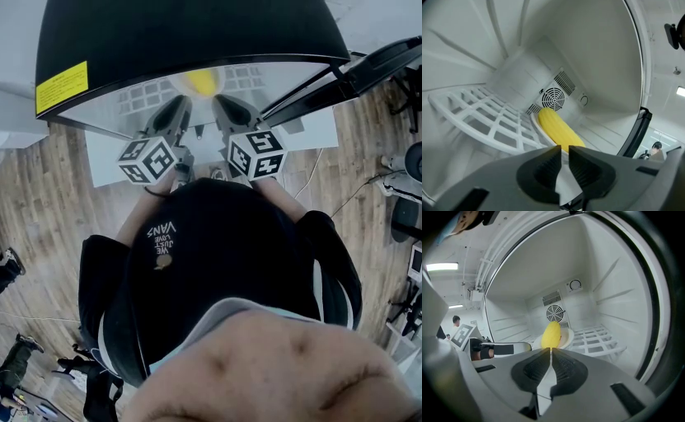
How much farther away does the point at (578, 46) sit than the point at (530, 142), in cm? 4.7 cm
What distance separates the point at (622, 79) from the corn near (558, 128), in cm? 19.9 cm
how far apart the point at (514, 116) and the point at (573, 73)
[cm] 23.1 cm
How far is the corn near (558, 128) from where the picture was taken, in cm? 15.4 cm
Estimate how far the point at (589, 40) lies from the point at (603, 61) in the physical scene. [cm] 6.1 cm
Depth order question: does the point at (573, 73) come after the point at (589, 40) going away from the camera? Write 1 for yes and 0 for no. 1
What is the true 3D distance from the point at (530, 142) to the point at (578, 46), in cm? 23.9 cm
